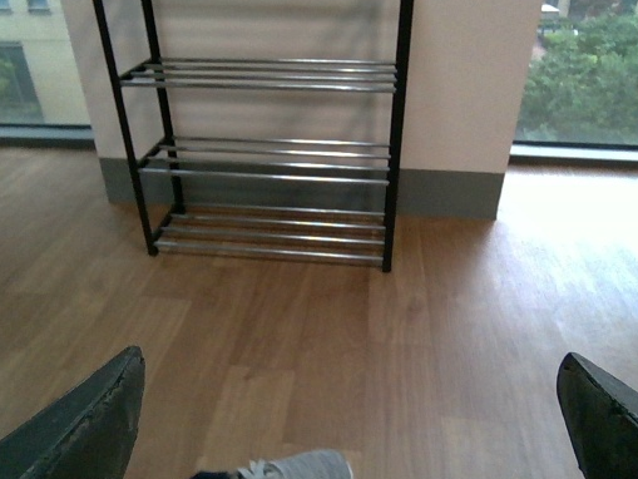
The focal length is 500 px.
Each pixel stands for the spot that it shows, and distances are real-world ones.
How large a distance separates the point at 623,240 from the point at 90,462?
1.29 metres

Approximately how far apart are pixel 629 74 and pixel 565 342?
3.362 feet

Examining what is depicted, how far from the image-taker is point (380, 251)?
108.3 cm

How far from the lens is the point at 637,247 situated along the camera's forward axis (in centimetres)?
111.8

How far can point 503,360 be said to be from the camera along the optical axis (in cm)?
80.1

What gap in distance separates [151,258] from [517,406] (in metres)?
0.74

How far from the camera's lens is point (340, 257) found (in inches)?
40.87

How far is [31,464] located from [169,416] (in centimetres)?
69.4

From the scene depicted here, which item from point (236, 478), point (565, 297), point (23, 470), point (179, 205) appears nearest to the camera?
point (23, 470)

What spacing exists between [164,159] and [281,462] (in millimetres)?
810

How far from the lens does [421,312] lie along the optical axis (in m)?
0.90

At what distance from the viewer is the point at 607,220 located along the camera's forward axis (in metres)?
1.23

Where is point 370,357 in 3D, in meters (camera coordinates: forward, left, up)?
(0.804, -0.083, -0.192)

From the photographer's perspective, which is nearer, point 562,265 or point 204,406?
point 204,406

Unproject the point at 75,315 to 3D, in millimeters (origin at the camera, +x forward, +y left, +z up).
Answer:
(880, 436, -136)

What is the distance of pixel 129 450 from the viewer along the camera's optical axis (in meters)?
0.09

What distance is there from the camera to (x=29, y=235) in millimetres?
1110

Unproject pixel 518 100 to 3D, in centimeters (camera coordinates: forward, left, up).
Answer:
(105.6, -41.7, 29.0)

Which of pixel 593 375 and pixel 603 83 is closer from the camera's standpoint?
pixel 593 375

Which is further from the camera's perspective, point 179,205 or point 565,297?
point 179,205

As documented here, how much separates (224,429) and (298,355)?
175 mm

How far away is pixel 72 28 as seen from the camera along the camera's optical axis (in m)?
1.08

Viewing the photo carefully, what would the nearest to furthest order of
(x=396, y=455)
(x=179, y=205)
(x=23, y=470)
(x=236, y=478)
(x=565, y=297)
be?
(x=23, y=470) → (x=236, y=478) → (x=396, y=455) → (x=565, y=297) → (x=179, y=205)
